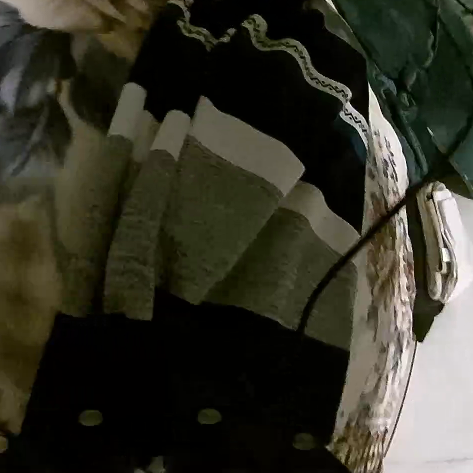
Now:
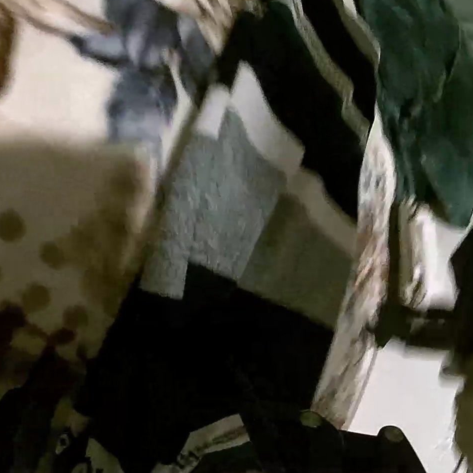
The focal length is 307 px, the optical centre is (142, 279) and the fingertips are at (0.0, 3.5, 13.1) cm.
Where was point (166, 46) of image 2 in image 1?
[51, 77]
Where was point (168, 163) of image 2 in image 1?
[70, 211]
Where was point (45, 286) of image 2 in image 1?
out of view
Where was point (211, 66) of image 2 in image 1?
[121, 80]
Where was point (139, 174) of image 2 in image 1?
[27, 233]
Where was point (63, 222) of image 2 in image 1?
out of view
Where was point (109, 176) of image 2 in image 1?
out of view
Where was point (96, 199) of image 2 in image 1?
out of view
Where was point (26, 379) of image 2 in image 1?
out of view
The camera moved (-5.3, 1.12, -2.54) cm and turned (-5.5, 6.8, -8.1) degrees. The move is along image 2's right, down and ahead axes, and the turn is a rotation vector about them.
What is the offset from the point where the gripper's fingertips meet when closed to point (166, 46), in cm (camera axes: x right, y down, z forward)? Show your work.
Same point in image 1: (51, 77)
Lens distortion: too large to triangulate
Estimated depth ≈ 12.8 cm
Right of the camera ≈ 1.3 cm
Down from the camera ≈ -12.4 cm
Offset = (right, down, depth) − fingertips = (1.3, -12.4, 12.8) − (0.0, 3.5, 13.1) = (1.3, -15.9, -0.3) cm
Between the fingers? no
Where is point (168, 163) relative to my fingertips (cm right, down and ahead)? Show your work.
Same point in image 1: (70, 211)
Lens distortion: small
Corrected for the turn = (70, 211) rotated by (5.5, -6.8, 8.1) degrees = (41, 164)
Parallax in x = 41 − 168 = -127 px
Pixels from centre = 41 − 142 = -101 px
Depth = (focal length × move right − pixels from centre × move ahead) ÷ parallax = (307 × (-5.3) − (-101) × (-2.54)) ÷ (-127) = (-1627.1 − 256.54) ÷ (-127) = -1883.64 ÷ (-127) = 14.8 cm
Right of the camera ≈ 1.3 cm
Down from the camera ≈ -5.9 cm
Offset = (right, down, depth) − fingertips = (1.3, -5.9, 14.8) − (0.0, 3.5, 13.1) = (1.3, -9.4, 1.7) cm
Between the fingers? no
